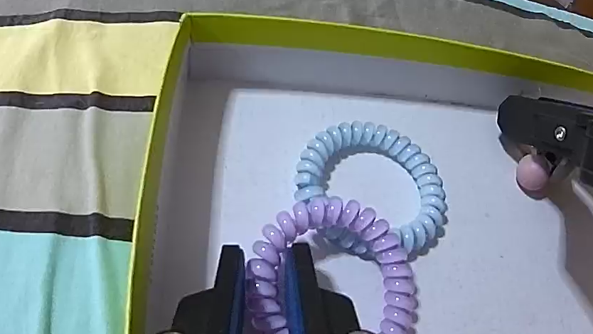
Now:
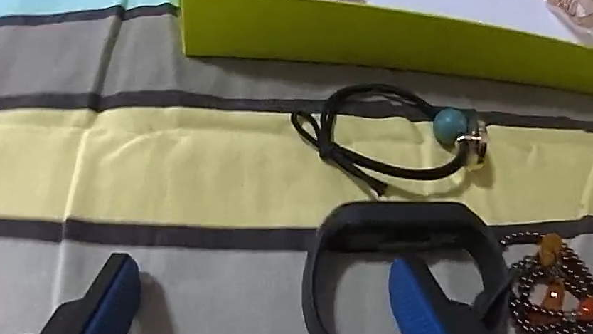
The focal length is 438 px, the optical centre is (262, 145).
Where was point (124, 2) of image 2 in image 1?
out of view
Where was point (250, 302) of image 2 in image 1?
out of view
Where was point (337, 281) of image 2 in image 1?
out of view
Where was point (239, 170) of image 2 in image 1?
out of view
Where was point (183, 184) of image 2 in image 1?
out of view
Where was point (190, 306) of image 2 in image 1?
out of view
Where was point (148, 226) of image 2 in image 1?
out of view
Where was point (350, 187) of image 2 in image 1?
out of view
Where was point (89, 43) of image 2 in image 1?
out of view
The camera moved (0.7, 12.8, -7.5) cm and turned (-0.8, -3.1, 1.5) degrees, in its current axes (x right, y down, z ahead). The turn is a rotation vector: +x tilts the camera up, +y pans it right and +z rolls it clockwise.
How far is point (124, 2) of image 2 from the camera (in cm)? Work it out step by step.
In image 1: out of view, so can't triangulate
Depth by eye ~ 18.6 cm
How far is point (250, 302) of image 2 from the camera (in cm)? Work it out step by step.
In image 1: out of view, so can't triangulate
Depth by eye ~ 11.9 cm
